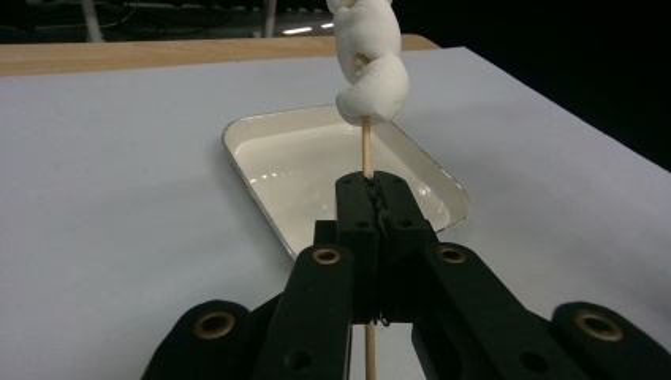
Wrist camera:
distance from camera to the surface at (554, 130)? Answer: About 42.4 centimeters.
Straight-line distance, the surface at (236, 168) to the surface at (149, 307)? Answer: ~9.7 centimeters
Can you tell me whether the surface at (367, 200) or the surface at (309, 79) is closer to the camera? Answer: That's the surface at (367, 200).
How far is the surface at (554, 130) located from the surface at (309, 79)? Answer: I'd say 30.9 centimeters.
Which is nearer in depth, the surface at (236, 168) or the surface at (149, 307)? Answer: Going with the surface at (149, 307).
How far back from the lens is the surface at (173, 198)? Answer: 21.9 centimeters from the camera.
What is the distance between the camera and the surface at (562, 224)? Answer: It's roughly 29.3 centimeters from the lens.
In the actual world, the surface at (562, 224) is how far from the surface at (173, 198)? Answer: Estimated: 30.9 centimeters.
